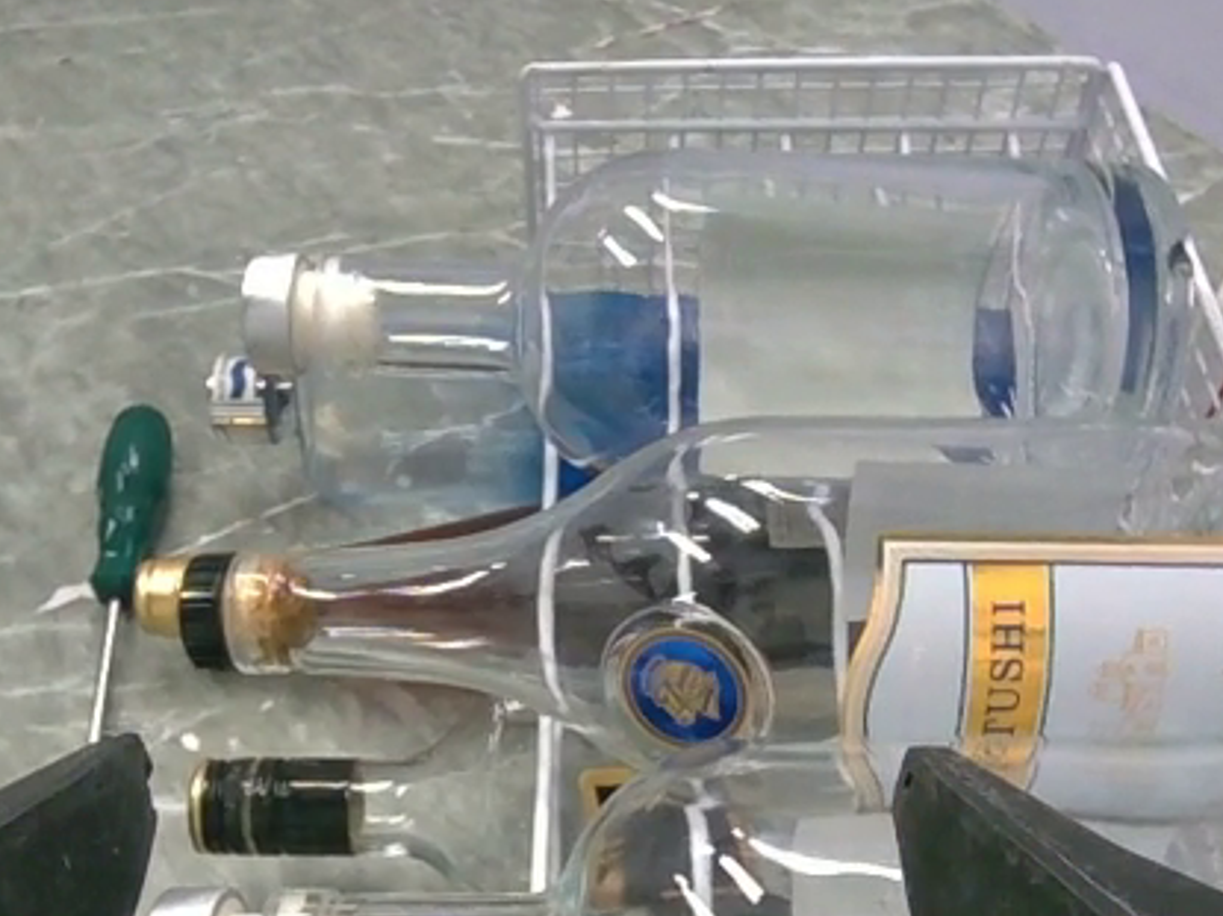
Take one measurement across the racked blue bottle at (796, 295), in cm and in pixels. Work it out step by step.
Physical size ≈ 24.1 cm
Edge pixels: (246, 343), (1188, 261)
Size in pixels = sqrt((1188 - 246)^2 + (343 - 261)^2) = 946 px
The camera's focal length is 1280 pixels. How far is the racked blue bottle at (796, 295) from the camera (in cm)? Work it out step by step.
Depth = focal length * physical size / size in pixels = 1280 * 24.1 / 946 = 32.6 cm
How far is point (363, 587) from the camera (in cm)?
30.1
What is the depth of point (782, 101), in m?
0.440
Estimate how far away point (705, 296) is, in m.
0.327
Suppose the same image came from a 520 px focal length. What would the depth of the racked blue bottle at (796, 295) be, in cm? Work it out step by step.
Depth = focal length * physical size / size in pixels = 520 * 24.1 / 946 = 13.2 cm
